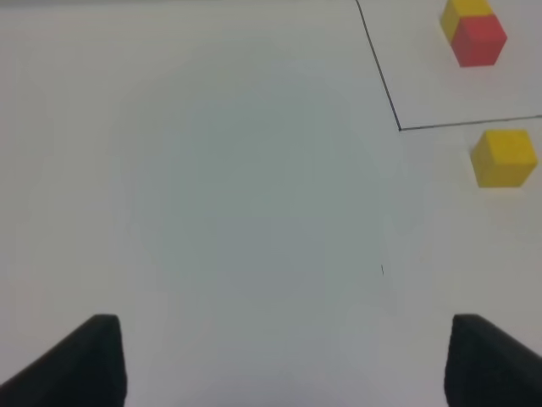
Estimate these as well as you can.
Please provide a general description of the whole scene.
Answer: The photo shows a pale, mostly empty surface with thin dark lines on it. A yellow block stands alone at the right, and a red block and another yellow block are together near the top right corner. Two dark gripper fingers are visible at the bottom corners.
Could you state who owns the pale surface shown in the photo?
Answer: The photo does not show who owns it.
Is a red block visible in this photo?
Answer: Yes, near the top right.
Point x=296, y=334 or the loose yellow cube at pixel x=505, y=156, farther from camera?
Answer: the loose yellow cube at pixel x=505, y=156
